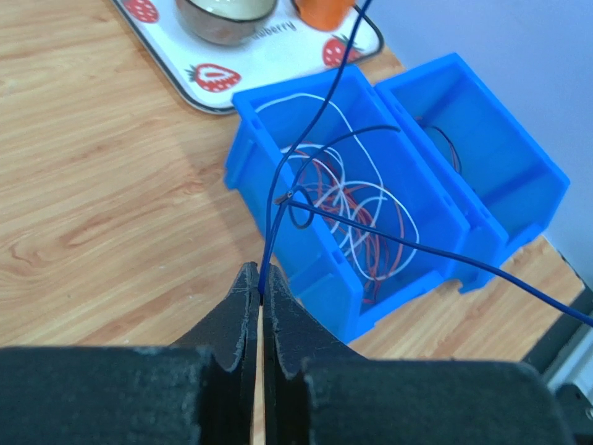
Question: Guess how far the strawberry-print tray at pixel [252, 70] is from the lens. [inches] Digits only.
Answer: 20.6

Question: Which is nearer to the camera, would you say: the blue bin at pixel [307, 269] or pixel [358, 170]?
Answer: blue bin at pixel [307, 269]

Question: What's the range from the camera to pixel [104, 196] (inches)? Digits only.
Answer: 15.2

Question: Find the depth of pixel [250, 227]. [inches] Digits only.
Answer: 17.0

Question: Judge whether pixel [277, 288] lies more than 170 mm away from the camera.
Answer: nope

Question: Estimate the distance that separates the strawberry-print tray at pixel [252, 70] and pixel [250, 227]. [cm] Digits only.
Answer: 22.6

